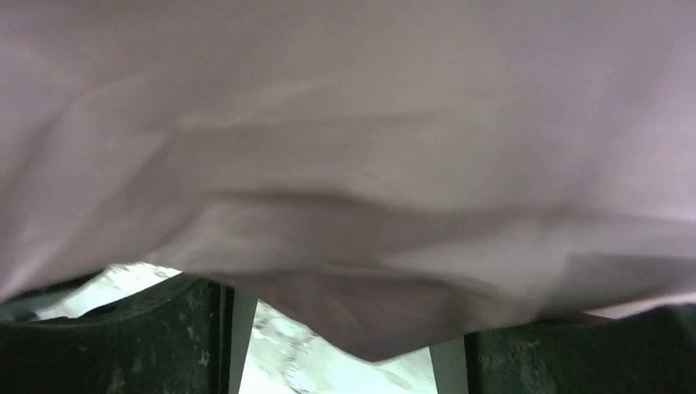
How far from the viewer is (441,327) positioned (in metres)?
0.09

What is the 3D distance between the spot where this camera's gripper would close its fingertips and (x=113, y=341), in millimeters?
98

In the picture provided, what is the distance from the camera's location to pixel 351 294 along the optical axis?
9.3 cm

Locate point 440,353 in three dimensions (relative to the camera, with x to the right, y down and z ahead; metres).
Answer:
(0.028, 0.047, 0.109)

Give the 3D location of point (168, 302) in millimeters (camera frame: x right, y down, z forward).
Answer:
(-41, 23, 79)

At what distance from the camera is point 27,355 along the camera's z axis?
1.81 inches

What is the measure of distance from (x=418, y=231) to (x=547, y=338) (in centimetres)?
4.1

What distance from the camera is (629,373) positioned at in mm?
39

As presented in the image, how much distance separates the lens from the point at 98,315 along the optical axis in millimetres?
68

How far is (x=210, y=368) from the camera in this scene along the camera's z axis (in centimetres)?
9.5

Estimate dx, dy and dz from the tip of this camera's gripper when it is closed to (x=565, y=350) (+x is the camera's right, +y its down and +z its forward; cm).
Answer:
(3.5, 0.2, -10.1)

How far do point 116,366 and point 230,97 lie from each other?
0.221 feet

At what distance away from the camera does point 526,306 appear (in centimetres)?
7.5

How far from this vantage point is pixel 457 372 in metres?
0.09

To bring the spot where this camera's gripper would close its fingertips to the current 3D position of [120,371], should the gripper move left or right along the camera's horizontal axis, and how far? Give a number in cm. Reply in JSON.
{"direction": "left", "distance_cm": 3.3}

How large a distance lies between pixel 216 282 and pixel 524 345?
78 millimetres

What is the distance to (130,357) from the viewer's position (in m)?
0.06

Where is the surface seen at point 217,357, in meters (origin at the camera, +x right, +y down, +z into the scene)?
(-0.037, 0.045, 0.100)

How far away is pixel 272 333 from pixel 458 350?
0.14m
